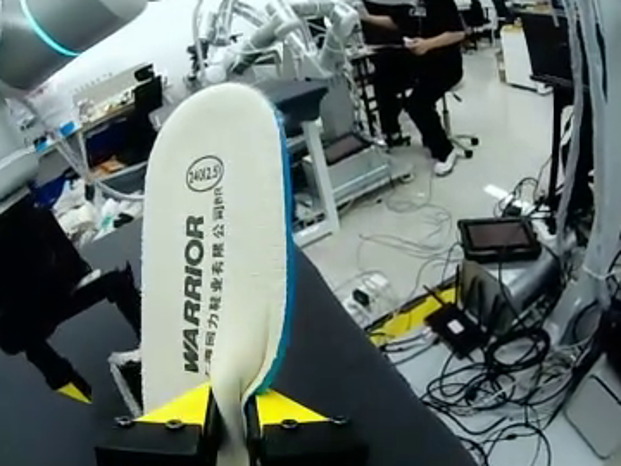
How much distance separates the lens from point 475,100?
310.9cm

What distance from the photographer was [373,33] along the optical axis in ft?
7.305

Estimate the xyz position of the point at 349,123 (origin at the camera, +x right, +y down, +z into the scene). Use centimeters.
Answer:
(24.3, -63.8, 207.3)

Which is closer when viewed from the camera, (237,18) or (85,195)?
(85,195)

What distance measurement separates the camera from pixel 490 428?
0.808m

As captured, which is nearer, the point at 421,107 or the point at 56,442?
the point at 56,442

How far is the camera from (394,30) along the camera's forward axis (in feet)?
6.959

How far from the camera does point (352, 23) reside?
1607 mm

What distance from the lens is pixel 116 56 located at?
12.409ft

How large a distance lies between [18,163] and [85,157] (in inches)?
177.55

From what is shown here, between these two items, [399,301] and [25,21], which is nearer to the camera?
[25,21]

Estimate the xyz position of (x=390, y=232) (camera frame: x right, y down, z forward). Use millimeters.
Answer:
(405, -8, 1807)

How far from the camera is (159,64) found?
13.206 feet

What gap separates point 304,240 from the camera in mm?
1874

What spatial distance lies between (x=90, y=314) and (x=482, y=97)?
3.672 m

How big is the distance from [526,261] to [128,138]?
4.074 meters

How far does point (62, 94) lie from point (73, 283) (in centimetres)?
491.5

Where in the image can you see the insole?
(216, 247)
